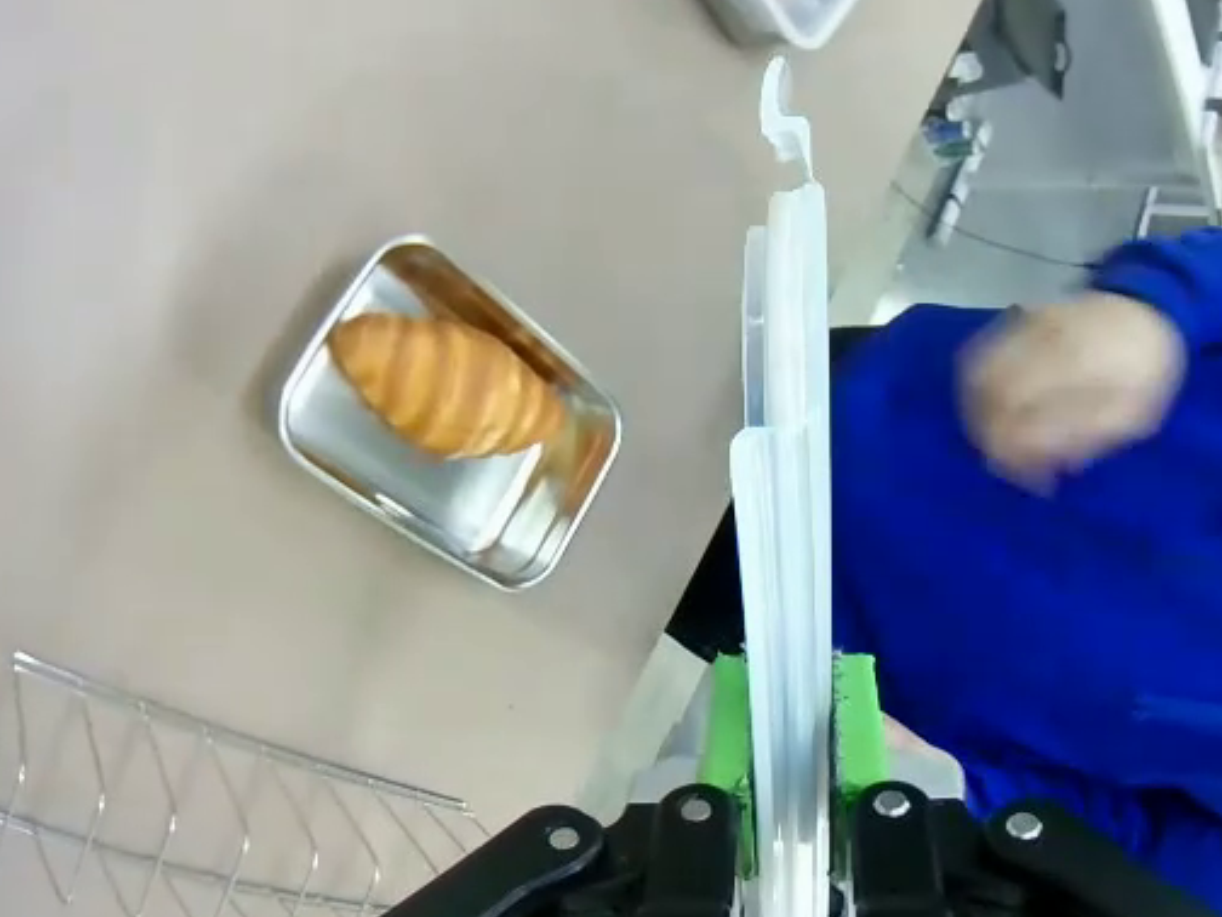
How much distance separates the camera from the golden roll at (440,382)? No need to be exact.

Around 43cm

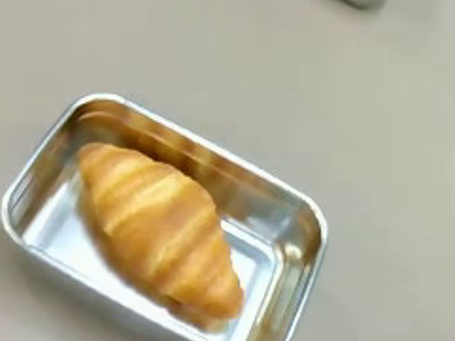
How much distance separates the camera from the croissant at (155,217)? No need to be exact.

Around 42cm

